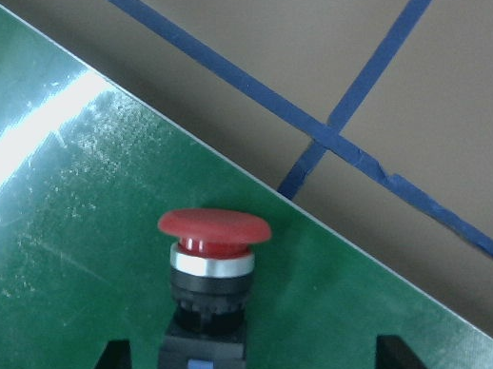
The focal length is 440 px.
Up or down in image to aim the fingers at the red button at pixel (210, 233): up
the red button at pixel (210, 233) left/right of gripper: left
distance camera to the red button at pixel (210, 233): 0.16 m
